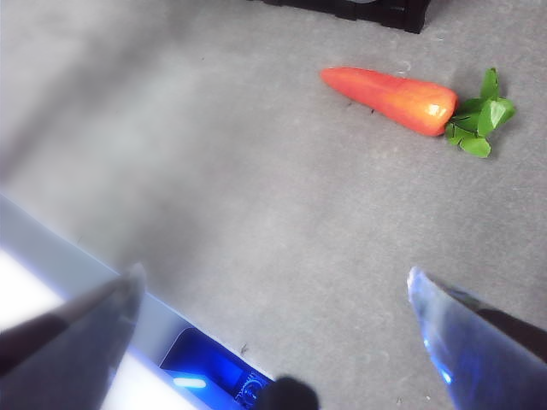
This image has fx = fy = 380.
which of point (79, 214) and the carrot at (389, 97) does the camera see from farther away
Point (79, 214).
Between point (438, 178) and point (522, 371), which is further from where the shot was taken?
Point (438, 178).
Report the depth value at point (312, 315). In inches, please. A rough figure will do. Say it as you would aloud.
Thirteen inches.
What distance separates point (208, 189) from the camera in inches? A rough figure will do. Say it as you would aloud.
Fifteen inches.
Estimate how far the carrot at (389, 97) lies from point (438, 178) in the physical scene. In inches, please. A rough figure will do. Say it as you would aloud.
Three inches.
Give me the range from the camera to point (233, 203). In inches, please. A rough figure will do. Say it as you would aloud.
Fifteen inches.
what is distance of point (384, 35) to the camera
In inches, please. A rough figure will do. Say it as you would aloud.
Sixteen inches.
